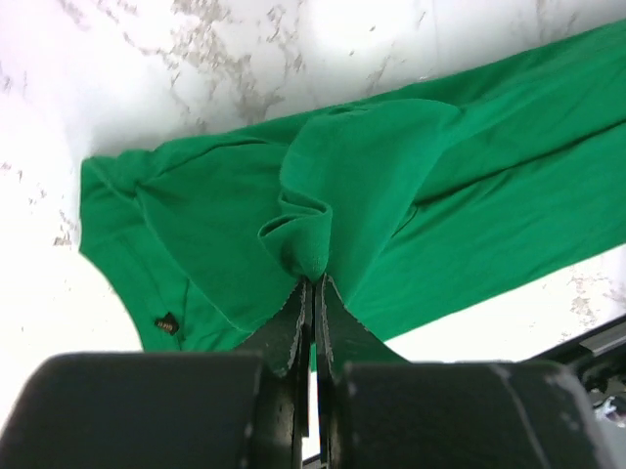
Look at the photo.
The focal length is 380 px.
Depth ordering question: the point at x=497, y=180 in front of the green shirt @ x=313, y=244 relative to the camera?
no
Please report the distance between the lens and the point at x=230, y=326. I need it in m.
0.300 metres
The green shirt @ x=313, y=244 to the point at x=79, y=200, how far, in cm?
18.0 centimetres
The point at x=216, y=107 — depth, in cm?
25.5 centimetres
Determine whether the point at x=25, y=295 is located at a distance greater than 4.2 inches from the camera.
yes
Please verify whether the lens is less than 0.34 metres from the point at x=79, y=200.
yes
